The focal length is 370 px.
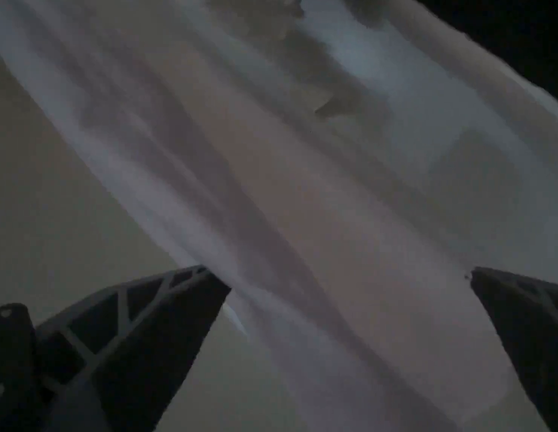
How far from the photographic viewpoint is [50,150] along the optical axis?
2.194 feet

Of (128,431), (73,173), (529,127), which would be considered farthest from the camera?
(73,173)

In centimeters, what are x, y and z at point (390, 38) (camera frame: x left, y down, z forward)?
(-16.4, -26.9, 51.1)

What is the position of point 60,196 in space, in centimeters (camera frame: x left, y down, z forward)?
(35.6, -2.6, 61.0)

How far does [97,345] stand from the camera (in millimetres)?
85

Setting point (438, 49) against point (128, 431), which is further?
point (438, 49)

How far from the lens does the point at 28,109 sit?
0.699 m

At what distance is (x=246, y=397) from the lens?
0.561m

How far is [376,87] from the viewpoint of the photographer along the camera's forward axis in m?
0.527

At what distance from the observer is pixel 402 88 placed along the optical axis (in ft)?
1.681

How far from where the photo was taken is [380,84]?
524 millimetres

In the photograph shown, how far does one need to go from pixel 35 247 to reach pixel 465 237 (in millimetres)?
600

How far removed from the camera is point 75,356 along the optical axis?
2.92 inches

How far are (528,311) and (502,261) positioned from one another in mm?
483

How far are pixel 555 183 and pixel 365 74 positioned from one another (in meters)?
0.327

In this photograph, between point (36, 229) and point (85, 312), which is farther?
point (36, 229)

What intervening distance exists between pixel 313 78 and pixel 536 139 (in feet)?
1.156

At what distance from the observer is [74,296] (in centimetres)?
50.1

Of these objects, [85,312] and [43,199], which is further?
[43,199]

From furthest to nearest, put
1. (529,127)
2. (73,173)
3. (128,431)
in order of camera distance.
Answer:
(73,173)
(529,127)
(128,431)

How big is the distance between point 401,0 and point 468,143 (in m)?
0.247

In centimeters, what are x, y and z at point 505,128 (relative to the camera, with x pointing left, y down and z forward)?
(-32.0, -12.0, 46.3)

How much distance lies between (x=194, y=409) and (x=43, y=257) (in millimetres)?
282
